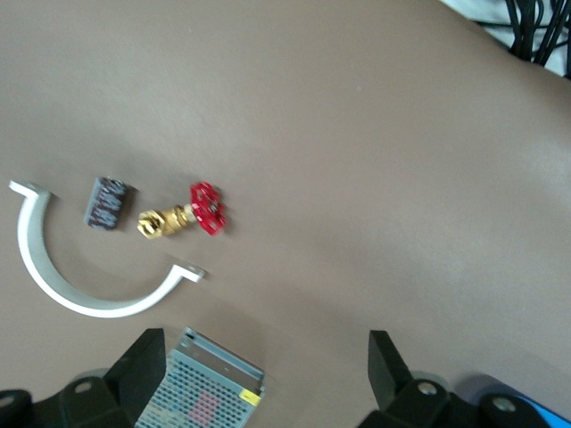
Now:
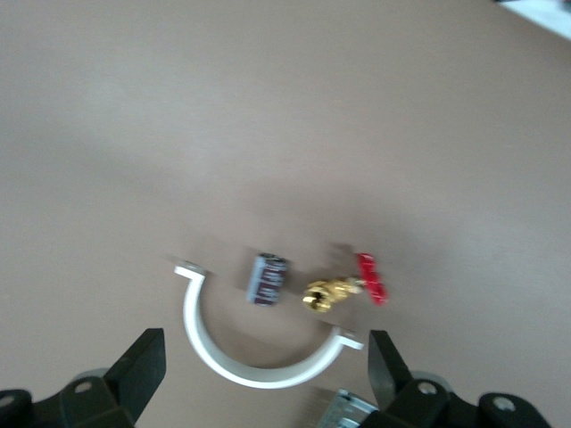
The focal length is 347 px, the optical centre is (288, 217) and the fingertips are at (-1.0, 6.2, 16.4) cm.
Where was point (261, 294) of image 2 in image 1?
[95, 215]
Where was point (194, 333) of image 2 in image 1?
[26, 253]
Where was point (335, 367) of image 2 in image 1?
[179, 302]
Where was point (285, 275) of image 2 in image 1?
[127, 201]
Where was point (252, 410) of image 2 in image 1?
[93, 343]
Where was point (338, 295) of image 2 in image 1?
[174, 223]
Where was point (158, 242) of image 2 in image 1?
[1, 160]
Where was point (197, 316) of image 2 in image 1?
[36, 238]
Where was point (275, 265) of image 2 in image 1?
[111, 186]
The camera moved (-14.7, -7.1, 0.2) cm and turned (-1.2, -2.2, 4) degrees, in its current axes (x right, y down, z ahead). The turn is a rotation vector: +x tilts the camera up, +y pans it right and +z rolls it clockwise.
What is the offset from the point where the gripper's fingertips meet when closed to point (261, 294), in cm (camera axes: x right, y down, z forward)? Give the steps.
Match in image 1: (95, 215)
Lens distortion: small
Without the rotation = (95, 215) rotated by (1.2, 2.2, -4) degrees = (112, 221)
Parallax in x = 112 - 261 = -149 px
Pixels from centre = 112 - 288 = -176 px
Depth = (focal length * move right - pixels from centre * move ahead) / parallax = (347 * (-14.7) - (-176) * 0.2) / (-149) = (-5100.9 - (-35.2)) / (-149) = -5065.7 / (-149) = 34.0 cm
Right of the camera = (x - centre x) * depth / focal length = (261 - 288) * 34.0 / 347 = -2.6 cm
Down from the camera = (y - centre y) * depth / focal length = (294 - 217) * 34.0 / 347 = 7.5 cm
Offset = (right, down, depth) - fingertips = (-2.6, 7.5, 34.0) - (-1.0, 6.2, 16.4) = (-1.6, 1.3, 17.6) cm
Between the fingers? no
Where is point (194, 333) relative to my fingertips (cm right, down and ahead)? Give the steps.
Match in image 1: (26, 253)
Lens distortion: small
Without the rotation = (26, 253) rotated by (1.2, 2.2, -4) degrees = (50, 262)
Parallax in x = 50 - 194 = -144 px
Pixels from centre = 50 - 288 = -238 px
Depth = (focal length * move right - pixels from centre * move ahead) / parallax = (347 * (-14.7) - (-238) * 0.2) / (-144) = (-5100.9 - (-47.6)) / (-144) = -5053.3 / (-144) = 35.1 cm
Right of the camera = (x - centre x) * depth / focal length = (194 - 288) * 35.1 / 347 = -9.5 cm
Down from the camera = (y - centre y) * depth / focal length = (333 - 217) * 35.1 / 347 = 11.7 cm
Offset = (right, down, depth) - fingertips = (-9.5, 11.7, 35.1) - (-1.0, 6.2, 16.4) = (-8.5, 5.5, 18.7) cm
Between the fingers? no
